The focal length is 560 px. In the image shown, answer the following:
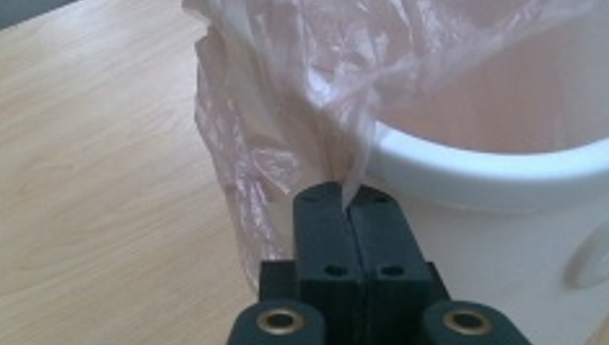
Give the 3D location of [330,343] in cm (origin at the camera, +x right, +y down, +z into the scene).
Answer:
(0.4, 2.4, 7.7)

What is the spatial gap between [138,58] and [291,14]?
30.0cm

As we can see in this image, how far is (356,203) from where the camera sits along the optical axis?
0.101 metres

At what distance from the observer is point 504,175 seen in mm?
93

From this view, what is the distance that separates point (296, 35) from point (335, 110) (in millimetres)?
30

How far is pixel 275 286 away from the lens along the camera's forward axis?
8.6 centimetres

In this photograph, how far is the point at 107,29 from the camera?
1.441 ft

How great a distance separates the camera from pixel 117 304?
0.252m

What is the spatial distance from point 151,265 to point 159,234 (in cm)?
2.0

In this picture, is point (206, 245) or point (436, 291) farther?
point (206, 245)

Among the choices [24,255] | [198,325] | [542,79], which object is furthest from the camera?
[24,255]

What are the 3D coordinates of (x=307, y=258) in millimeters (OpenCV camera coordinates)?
(0, 13, 82)

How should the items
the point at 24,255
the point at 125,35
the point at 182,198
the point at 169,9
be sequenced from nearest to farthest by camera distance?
the point at 24,255 → the point at 182,198 → the point at 125,35 → the point at 169,9

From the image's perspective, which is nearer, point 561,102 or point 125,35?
point 561,102

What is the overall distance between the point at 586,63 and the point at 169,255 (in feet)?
0.641

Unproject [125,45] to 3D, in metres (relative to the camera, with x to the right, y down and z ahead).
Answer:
(-0.135, -0.095, 0.421)

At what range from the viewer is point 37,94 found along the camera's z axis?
0.374m

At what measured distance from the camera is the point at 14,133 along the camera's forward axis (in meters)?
0.343

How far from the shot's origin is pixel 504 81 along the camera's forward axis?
0.180m

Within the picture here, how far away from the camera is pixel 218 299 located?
0.836 feet

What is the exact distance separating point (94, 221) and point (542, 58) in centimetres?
22.3

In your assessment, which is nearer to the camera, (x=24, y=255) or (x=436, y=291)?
(x=436, y=291)

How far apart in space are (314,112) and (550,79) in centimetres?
10.7
